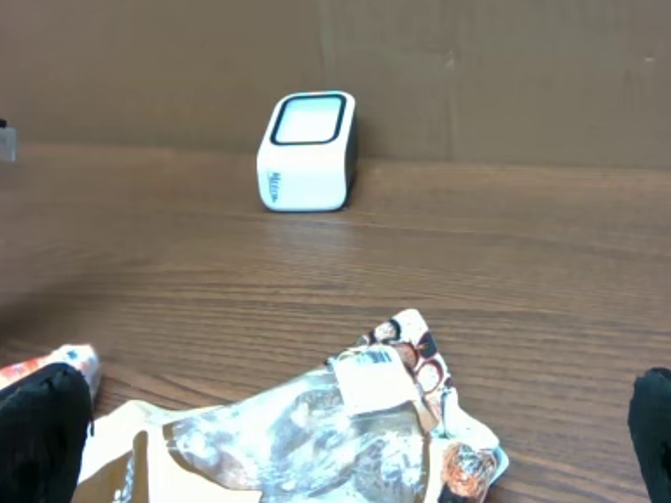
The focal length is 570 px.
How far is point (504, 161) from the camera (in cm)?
62.9
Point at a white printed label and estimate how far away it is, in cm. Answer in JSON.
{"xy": [374, 379], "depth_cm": 30.9}
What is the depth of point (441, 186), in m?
0.592
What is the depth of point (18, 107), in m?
0.924
